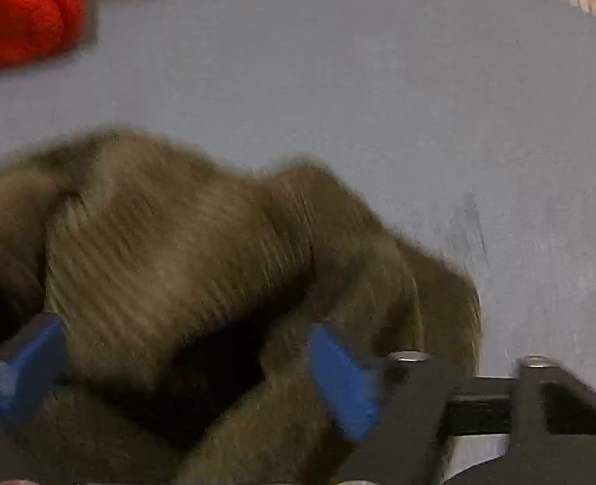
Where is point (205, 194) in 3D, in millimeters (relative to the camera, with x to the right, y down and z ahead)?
(-46, -24, 284)

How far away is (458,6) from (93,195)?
2.414 feet

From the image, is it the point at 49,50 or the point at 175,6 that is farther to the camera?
the point at 175,6

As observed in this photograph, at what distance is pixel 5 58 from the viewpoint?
72.7cm

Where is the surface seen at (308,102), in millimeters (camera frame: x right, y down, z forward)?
(13, -145, 592)

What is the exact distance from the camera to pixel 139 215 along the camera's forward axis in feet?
0.91

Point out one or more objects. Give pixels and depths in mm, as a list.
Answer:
- bed (426, 104): 575 mm
- pants (179, 244): 262 mm

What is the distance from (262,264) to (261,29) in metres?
0.61

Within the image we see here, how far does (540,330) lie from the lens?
338mm

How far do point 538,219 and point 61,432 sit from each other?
360mm

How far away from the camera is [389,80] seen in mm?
626

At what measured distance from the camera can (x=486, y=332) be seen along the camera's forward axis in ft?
1.12

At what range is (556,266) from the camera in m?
0.38

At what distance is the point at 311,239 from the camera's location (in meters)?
0.28

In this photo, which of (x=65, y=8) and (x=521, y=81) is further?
(x=65, y=8)

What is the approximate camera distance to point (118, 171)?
298mm

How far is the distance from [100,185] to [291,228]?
0.11 metres
